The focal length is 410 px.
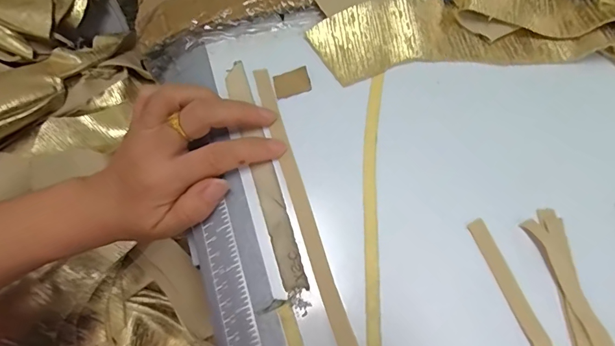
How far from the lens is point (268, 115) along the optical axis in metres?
0.28

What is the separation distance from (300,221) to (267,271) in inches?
1.43

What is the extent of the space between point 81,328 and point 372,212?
363mm

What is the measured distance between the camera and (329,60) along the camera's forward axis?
0.30 metres

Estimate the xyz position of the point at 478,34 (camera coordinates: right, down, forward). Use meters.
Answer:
(0.124, -0.101, 0.300)

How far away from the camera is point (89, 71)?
527 mm

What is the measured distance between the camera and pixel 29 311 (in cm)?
39.7

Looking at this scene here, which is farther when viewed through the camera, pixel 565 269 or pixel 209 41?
pixel 209 41

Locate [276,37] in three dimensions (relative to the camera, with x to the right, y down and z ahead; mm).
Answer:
(-23, -100, 306)

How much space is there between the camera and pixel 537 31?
295mm

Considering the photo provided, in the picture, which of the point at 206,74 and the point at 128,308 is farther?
the point at 128,308

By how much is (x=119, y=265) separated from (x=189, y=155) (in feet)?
0.87

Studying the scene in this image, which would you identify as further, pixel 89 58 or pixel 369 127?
pixel 89 58

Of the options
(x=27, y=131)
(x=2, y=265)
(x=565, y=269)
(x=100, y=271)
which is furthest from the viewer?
(x=27, y=131)

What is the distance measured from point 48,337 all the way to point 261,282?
1.006 ft

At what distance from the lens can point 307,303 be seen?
23.9 centimetres

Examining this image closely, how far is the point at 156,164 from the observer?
0.26m

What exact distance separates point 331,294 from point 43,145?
0.43m

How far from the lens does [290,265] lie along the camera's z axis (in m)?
0.25

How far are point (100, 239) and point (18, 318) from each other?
0.19 meters

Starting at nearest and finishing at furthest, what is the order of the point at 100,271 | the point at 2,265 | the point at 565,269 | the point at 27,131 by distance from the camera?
the point at 565,269 < the point at 2,265 < the point at 100,271 < the point at 27,131

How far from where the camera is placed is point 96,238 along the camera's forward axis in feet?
0.93

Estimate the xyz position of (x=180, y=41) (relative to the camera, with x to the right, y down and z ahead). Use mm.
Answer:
(-94, -98, 306)
